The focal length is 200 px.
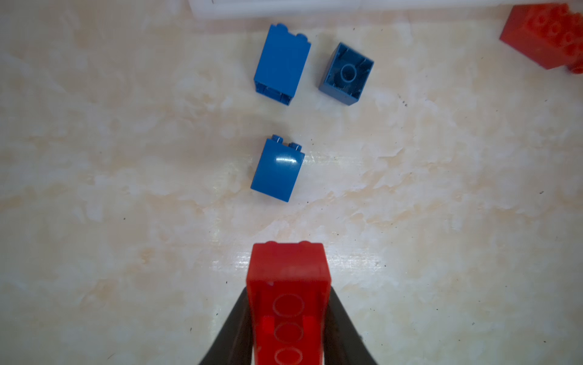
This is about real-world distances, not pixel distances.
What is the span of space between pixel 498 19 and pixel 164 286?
0.388 metres

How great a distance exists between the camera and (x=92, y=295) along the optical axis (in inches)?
7.20

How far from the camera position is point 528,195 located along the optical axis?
0.709 ft

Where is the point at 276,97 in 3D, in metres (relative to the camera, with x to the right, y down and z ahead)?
(-0.010, -0.065, 0.174)

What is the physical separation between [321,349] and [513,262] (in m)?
0.279

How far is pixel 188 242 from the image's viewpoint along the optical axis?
0.608 feet

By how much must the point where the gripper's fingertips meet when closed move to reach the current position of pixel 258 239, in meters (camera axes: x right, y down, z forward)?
(-0.028, 0.002, 0.097)

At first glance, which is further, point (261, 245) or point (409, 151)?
point (409, 151)

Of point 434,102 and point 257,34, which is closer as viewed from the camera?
point 257,34

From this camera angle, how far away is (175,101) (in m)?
0.170

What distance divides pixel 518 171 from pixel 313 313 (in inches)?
10.70

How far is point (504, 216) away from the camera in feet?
0.710

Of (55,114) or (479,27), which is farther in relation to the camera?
(479,27)

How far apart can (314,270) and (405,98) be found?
18.2 cm

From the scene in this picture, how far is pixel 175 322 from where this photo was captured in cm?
19.4

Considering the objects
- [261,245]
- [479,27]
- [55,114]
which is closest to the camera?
[261,245]

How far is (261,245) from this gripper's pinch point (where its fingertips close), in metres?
0.028

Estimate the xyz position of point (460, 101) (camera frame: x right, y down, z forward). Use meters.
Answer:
(0.166, -0.070, 0.195)

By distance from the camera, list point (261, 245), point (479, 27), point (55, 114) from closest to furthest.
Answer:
point (261, 245) → point (55, 114) → point (479, 27)

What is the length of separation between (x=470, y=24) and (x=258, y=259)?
265 mm

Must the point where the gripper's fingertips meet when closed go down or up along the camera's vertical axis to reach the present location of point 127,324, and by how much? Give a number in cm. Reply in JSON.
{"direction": "down", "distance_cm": 7.6}

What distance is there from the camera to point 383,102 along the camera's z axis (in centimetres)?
18.8

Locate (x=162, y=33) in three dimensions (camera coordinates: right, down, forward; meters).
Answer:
(-0.100, -0.109, 0.163)

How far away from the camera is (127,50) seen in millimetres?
161

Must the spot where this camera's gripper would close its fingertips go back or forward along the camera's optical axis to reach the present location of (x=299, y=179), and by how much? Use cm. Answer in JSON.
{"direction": "forward", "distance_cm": 9.3}

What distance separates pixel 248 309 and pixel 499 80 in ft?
0.933

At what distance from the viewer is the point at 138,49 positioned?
6.38 inches
